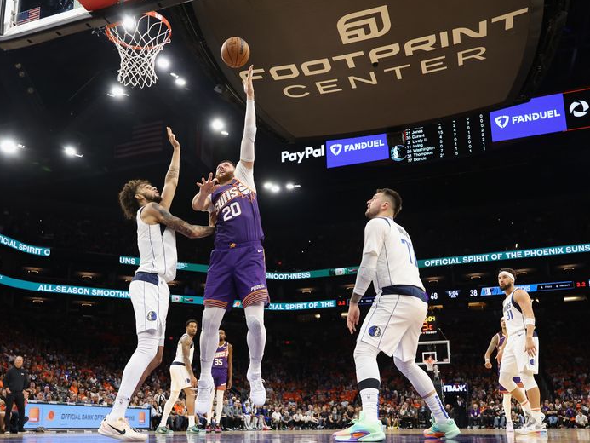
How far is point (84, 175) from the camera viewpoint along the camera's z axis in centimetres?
2762

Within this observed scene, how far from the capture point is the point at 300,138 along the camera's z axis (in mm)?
10338

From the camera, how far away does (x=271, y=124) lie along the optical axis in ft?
32.3

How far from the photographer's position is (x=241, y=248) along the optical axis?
5766mm

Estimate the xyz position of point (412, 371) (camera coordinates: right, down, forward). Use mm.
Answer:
(1084, 1386, 5314)

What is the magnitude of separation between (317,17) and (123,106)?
16.4 m

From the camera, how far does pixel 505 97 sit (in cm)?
956

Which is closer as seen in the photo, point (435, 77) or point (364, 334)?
point (364, 334)

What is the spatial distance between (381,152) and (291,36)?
1452cm

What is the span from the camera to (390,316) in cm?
490

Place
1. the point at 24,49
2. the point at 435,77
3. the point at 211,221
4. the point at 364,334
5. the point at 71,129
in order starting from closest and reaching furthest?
1. the point at 364,334
2. the point at 211,221
3. the point at 435,77
4. the point at 24,49
5. the point at 71,129

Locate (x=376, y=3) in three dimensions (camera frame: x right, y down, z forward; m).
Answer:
(1.14, -3.02, 8.01)

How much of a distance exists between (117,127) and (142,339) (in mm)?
20865

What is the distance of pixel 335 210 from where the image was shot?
35812mm

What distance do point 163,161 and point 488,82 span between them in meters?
18.4

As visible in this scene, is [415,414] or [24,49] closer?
[24,49]

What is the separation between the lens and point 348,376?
31876 millimetres

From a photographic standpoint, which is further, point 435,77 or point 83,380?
point 83,380

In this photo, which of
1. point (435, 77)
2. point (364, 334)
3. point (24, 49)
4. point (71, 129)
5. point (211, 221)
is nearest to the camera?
point (364, 334)

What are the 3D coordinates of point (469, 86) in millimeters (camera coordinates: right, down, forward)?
(2846, -2200, 9400)

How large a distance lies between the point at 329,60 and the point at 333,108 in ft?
3.41

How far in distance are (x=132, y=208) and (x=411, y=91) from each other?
522cm

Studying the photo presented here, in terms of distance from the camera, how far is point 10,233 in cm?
2759
